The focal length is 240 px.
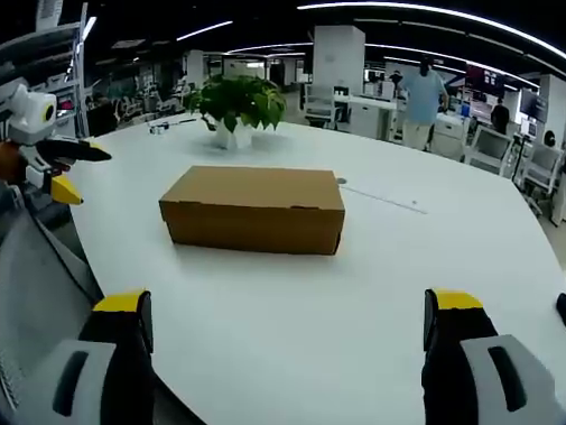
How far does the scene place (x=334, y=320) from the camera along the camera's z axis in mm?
282

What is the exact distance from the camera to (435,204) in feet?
1.728

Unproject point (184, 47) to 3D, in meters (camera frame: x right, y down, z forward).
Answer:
(-2.839, -4.558, 5.042)

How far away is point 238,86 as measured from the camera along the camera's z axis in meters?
0.707

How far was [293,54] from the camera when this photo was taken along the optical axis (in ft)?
16.842

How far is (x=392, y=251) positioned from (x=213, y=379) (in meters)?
0.349

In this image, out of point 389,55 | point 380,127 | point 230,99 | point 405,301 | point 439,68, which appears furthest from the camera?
point 389,55

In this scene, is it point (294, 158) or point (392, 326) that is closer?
point (392, 326)

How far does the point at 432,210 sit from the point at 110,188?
90.5cm

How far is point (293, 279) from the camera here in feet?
1.132

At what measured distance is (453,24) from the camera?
8.078 feet

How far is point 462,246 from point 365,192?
0.930ft

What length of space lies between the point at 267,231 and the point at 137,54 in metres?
6.976

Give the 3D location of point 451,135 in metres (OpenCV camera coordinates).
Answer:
(2.059, -0.894, 2.240)

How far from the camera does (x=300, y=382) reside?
0.210 meters

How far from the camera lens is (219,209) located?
1.152 ft

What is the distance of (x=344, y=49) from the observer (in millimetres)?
4584

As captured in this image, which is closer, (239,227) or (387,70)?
(239,227)

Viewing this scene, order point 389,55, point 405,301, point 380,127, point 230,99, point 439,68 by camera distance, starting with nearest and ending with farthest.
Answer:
point 405,301 < point 230,99 < point 380,127 < point 439,68 < point 389,55

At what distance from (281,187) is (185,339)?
278 mm

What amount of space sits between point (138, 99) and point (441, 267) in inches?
256.90

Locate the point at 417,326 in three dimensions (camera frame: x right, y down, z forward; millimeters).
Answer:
(180, 161, 257)

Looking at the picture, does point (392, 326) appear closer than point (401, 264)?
Yes
